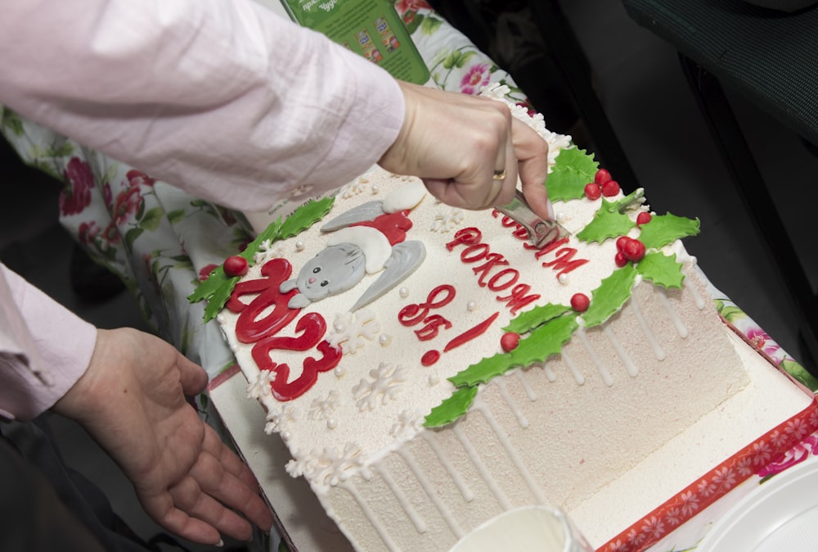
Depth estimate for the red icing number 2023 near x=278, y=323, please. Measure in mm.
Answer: Somewhere near 1200 mm.
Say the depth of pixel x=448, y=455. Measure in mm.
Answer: Its depth is about 1060 mm.
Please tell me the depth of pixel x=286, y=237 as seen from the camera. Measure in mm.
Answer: That's 1291 mm.
